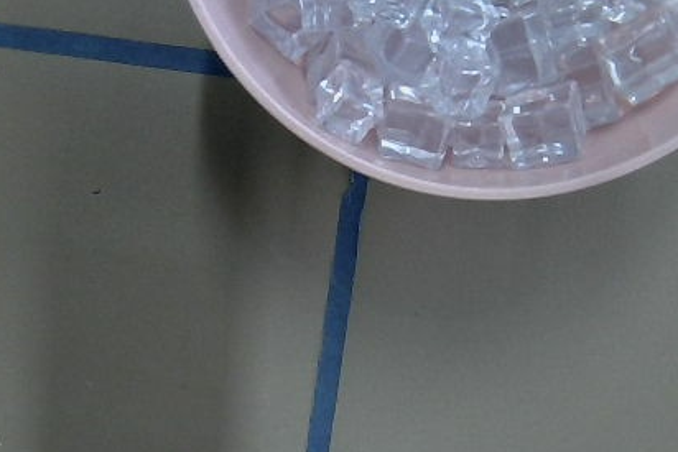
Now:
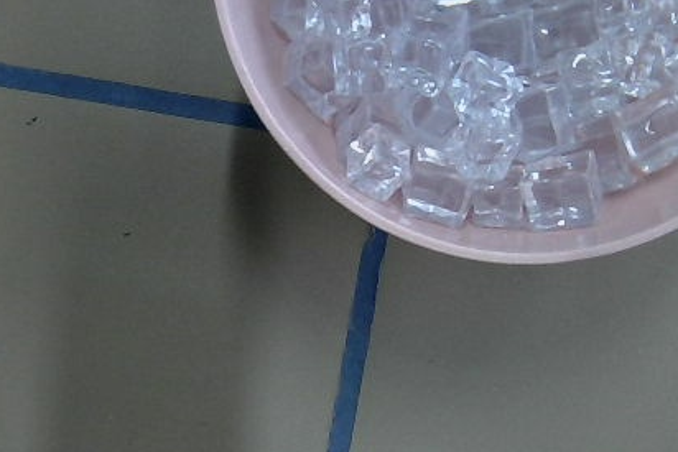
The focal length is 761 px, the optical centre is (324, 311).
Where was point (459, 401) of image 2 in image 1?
[447, 354]
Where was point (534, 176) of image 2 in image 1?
[514, 110]
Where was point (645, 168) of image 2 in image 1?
[632, 98]
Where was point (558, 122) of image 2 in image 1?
[538, 53]
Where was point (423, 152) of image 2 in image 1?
[397, 89]
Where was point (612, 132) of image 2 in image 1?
[596, 61]
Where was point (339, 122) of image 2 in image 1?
[310, 63]
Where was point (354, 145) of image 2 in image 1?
[324, 84]
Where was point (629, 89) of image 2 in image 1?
[613, 14]
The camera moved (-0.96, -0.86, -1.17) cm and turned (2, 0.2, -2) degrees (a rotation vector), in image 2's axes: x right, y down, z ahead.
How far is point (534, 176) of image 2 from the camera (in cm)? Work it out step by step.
Same point in image 1: (514, 110)
Lens distortion: small
Corrected for the turn = (514, 110) rotated by (-2, -0.2, 2) degrees = (516, 145)
Shift in y = 145 - 176 = -31 px
Pixels from centre = 145 - 311 = -166 px
Depth = (focal length · move down - pixels from centre · move ahead) / shift = (761 · (-0.86) - (-166) · (-1.17)) / (-31) = (-654.46 - 194.22) / (-31) = -848.68 / (-31) = 27.4 cm
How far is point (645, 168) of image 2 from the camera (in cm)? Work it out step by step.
Same point in image 1: (632, 98)
Lens distortion: small
Corrected for the turn = (632, 98) rotated by (-2, -0.2, 2) degrees = (633, 137)
Shift in y = 137 - 168 = -31 px
Pixels from centre = 137 - 311 = -174 px
Depth = (focal length · move down - pixels from centre · move ahead) / shift = (761 · (-0.86) - (-174) · (-1.17)) / (-31) = (-654.46 - 203.58) / (-31) = -858.04 / (-31) = 27.7 cm
